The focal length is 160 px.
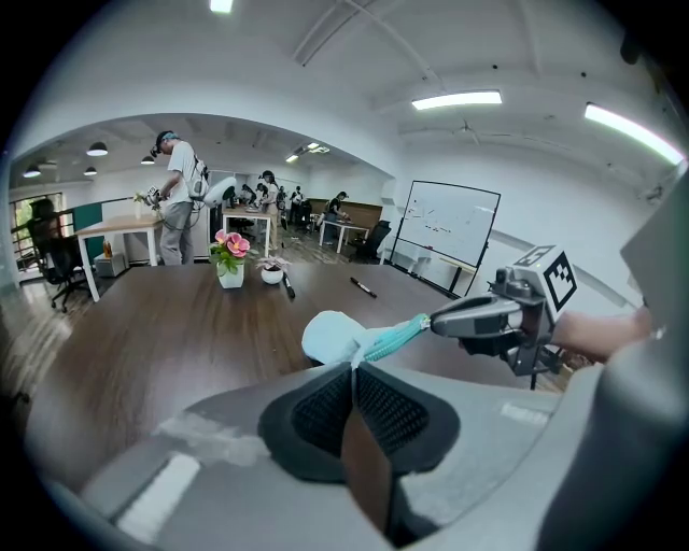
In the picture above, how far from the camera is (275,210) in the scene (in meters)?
2.71

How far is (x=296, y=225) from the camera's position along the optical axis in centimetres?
536.4

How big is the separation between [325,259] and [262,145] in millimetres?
4507

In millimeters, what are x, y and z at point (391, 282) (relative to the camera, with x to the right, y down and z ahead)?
(178, 7, 691)

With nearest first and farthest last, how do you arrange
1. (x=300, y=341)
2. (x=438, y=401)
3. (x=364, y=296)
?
(x=438, y=401) → (x=300, y=341) → (x=364, y=296)

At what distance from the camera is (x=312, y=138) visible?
2066 millimetres

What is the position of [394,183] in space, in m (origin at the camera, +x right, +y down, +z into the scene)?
(0.994, -2.191, 3.261)

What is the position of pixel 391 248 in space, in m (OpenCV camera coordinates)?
(0.840, -0.672, 3.228)

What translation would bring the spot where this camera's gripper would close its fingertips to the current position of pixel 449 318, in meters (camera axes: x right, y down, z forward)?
(0.104, -0.011, 0.055)

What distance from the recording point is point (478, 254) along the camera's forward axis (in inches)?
60.10

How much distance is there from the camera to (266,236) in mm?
2474

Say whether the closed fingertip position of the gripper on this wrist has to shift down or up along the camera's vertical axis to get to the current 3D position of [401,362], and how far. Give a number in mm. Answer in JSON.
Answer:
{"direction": "down", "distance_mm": 105}

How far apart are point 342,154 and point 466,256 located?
271.7cm

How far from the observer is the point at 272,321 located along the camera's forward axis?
317 millimetres

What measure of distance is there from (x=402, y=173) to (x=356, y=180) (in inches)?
59.47

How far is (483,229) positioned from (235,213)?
3348 millimetres

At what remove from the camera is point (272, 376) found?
209 mm

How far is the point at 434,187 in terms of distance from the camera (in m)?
1.80

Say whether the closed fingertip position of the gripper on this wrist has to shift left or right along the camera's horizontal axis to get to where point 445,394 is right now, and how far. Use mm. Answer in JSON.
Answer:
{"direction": "right", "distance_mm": 31}

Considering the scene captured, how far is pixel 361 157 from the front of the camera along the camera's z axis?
260.3 cm

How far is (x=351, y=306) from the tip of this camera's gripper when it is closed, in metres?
0.33

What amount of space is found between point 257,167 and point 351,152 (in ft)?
11.90

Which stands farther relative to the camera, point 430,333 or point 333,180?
point 333,180

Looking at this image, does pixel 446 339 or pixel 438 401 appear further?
pixel 446 339

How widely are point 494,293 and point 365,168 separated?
4880 mm

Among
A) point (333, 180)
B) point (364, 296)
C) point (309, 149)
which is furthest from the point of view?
point (333, 180)
